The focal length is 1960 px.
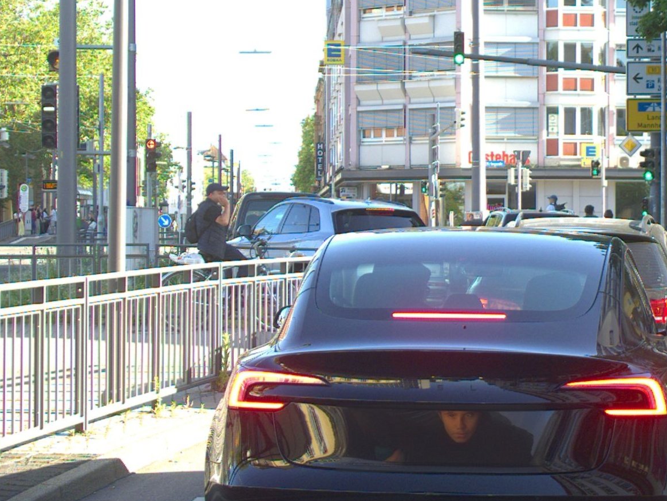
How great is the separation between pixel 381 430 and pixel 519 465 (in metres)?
0.55

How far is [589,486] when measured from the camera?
6.48 meters

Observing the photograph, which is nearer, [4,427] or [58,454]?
[4,427]

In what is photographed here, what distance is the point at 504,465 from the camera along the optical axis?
6551 millimetres

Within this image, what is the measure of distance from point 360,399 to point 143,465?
4.81 meters

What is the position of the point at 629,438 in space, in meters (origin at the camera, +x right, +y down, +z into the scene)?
(1.01, 0.63, 6.65)

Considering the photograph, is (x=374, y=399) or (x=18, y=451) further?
(x=18, y=451)

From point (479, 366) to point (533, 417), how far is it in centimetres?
25

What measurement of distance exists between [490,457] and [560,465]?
24 cm

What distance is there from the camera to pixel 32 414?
10700 millimetres

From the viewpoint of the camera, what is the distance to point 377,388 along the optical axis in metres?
6.56

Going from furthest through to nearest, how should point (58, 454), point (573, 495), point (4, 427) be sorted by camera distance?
point (58, 454) → point (4, 427) → point (573, 495)

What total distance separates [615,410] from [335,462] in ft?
3.18

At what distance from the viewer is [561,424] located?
6.42 meters

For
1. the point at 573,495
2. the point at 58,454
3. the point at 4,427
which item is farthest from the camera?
the point at 58,454

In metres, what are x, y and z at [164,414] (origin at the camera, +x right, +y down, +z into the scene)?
(-1.13, 1.08, 13.11)

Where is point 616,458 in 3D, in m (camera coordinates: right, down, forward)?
(0.95, 0.69, 6.54)

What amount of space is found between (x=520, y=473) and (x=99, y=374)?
5.57 m

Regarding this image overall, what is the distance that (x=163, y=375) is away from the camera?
12968mm

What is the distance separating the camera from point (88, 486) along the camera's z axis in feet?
33.0

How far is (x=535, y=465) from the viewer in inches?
253

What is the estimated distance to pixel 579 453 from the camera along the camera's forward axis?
6585 millimetres

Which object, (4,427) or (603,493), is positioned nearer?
(603,493)
